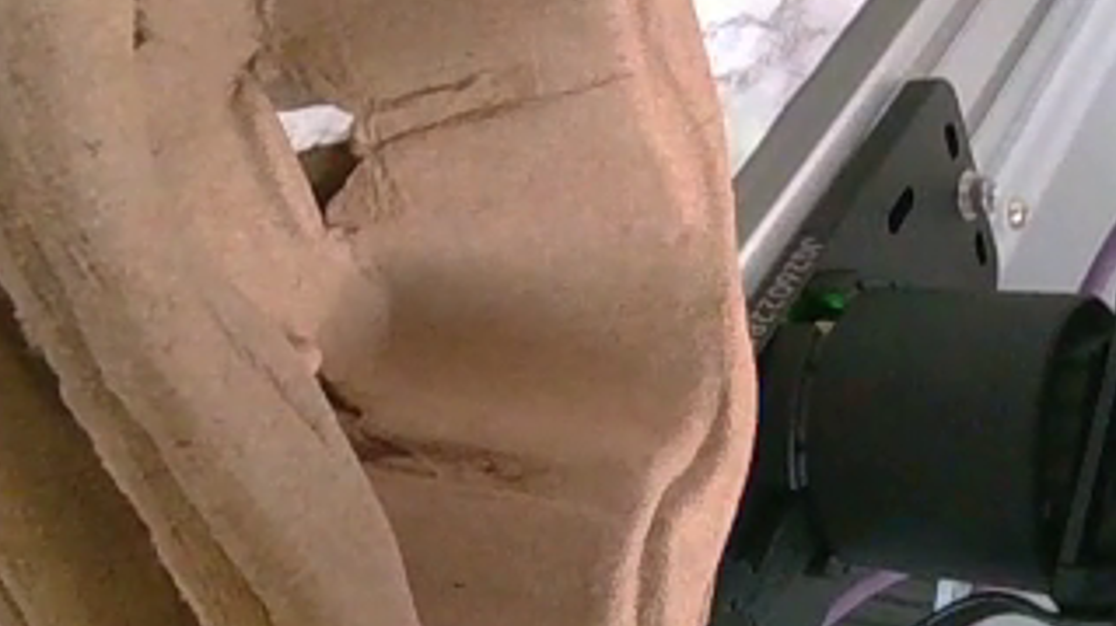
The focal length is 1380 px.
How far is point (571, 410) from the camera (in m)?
0.16
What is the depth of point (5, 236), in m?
0.08
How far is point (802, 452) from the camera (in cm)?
28.3
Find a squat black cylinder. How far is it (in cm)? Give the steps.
Location: (939, 407)
Edge pixels: (908, 570), (945, 293)
Span in pixels = sqrt((945 - 908)^2 + (570 - 293)^2) = 279 px
True span ≈ 5.7 cm
Distance = focal length * true span / span in pixels = 1380 * 5.7 / 279 = 28.2 cm
